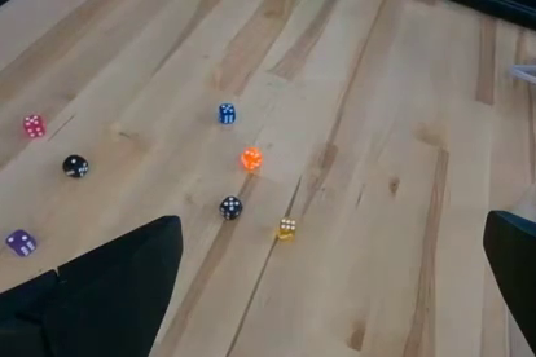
[request] Suppose the frame were flipped horizontally; would the tiny dice seen at (x=34, y=122) then be leftward of the blue die seen at (x=225, y=109)?
Options: no | yes
[reply] no
[request] Which side of the frame, right or left, would you cut away to lose the orange die seen at (x=251, y=155) while keeping the tiny dice seen at (x=34, y=122)?
Options: left | right
[reply] right
